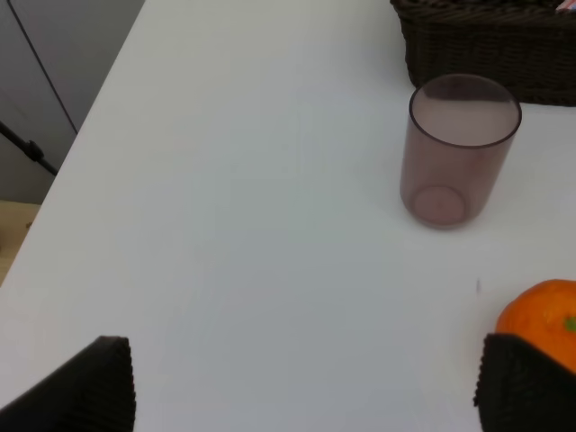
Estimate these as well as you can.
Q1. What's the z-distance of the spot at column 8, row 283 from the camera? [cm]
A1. Approximately 38 cm.

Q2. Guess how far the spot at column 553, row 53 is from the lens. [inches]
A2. I'd estimate 15 in.

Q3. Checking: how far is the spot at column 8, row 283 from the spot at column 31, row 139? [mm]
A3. The distance is about 845 mm.

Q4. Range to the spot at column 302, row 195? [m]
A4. 0.42 m from the camera.

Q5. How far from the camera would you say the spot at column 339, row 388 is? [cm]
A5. Maybe 33 cm.

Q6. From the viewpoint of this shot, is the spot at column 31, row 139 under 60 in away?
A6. yes

